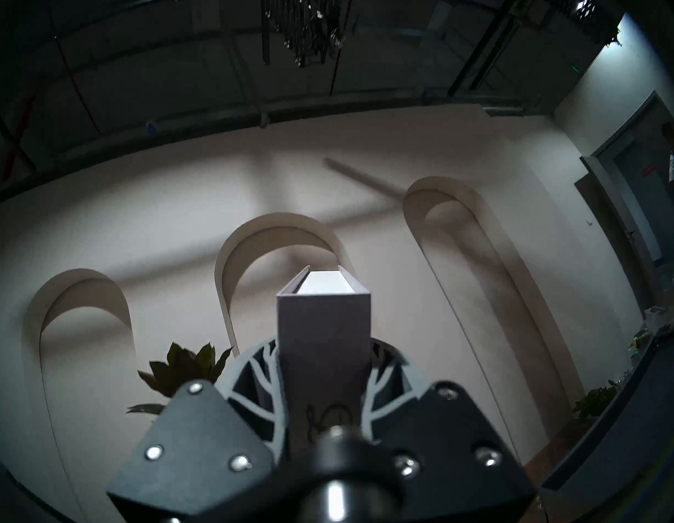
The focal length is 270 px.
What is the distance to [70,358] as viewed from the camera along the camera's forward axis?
125.1 centimetres

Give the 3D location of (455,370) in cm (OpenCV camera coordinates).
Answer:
(68.7, 62.7, 148.5)

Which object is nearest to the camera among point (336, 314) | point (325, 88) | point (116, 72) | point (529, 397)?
point (336, 314)

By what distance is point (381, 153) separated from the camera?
2061 mm

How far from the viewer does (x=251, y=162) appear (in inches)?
71.38

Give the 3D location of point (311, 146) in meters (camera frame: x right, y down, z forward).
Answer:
(-0.187, -0.863, 1.963)

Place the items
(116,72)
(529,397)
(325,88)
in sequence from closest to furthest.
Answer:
1. (529,397)
2. (116,72)
3. (325,88)

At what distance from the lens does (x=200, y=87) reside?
3.007 meters

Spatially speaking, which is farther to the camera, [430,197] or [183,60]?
[183,60]

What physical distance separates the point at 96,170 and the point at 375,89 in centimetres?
407.5

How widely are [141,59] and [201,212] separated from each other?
2530mm

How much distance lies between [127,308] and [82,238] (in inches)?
20.73

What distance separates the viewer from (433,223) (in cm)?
212.3

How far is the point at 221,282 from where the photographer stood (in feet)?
5.181

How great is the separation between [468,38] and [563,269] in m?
4.046

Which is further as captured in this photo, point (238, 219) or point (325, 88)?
point (325, 88)

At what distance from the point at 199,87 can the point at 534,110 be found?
178.04 inches

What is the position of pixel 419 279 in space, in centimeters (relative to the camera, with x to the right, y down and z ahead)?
(52.5, 11.0, 167.7)

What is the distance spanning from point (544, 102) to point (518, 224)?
2799 mm

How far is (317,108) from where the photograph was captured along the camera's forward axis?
7.006ft

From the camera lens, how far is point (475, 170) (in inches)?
86.21

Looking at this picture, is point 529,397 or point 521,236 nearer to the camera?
point 529,397

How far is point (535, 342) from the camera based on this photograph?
1863 mm
